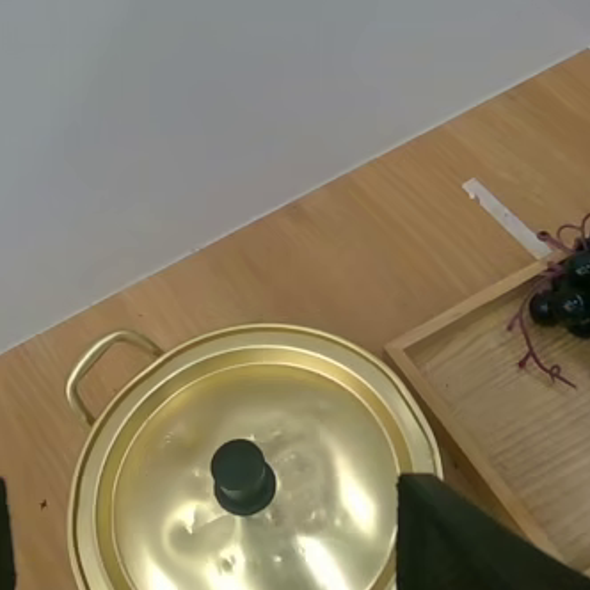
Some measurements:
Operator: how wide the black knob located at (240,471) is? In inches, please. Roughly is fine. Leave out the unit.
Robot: 1
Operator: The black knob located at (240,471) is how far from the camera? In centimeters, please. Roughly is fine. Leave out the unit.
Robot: 29
